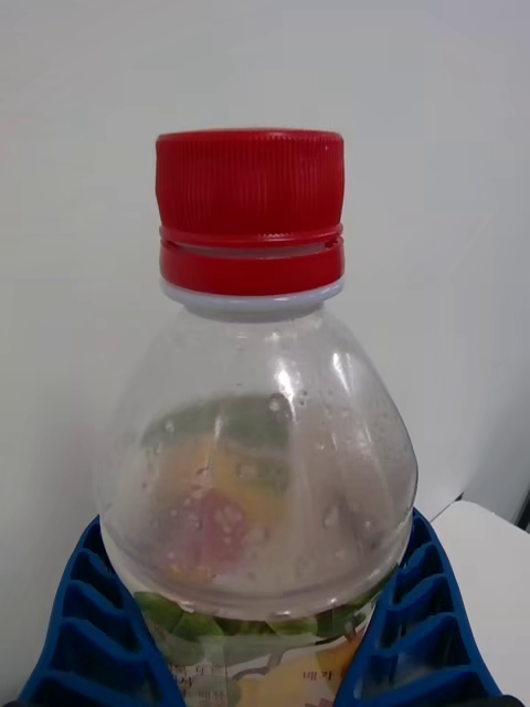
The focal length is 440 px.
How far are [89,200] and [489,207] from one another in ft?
1.25

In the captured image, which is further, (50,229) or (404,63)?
(404,63)

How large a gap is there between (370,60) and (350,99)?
2.6 cm

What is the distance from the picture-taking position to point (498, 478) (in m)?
0.82

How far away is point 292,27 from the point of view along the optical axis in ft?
0.69

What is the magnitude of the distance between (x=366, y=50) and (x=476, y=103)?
0.469 ft

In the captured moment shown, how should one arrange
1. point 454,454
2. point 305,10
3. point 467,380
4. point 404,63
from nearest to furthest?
point 305,10, point 404,63, point 467,380, point 454,454

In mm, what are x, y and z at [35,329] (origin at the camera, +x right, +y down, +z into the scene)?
(-97, -11, 185)

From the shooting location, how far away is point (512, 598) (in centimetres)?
58.1

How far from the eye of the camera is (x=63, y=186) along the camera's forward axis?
6.69 inches

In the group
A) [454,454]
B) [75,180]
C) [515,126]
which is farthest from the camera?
[454,454]

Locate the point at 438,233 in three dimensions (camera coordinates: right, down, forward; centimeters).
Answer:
(15.1, -10.5, 37.0)

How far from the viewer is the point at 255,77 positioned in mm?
206

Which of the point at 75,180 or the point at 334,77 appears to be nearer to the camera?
the point at 75,180

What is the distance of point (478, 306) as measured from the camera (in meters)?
0.48

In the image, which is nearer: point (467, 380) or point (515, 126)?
point (515, 126)

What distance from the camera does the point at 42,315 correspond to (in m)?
0.18

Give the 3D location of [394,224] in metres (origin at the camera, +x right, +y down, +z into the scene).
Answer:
(0.098, -0.098, 0.323)

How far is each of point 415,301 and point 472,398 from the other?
0.869ft

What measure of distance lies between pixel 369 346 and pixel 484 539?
0.51 metres

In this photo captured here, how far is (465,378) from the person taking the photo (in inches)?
21.23

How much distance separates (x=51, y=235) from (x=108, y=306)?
39 mm

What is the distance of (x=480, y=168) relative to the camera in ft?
1.24
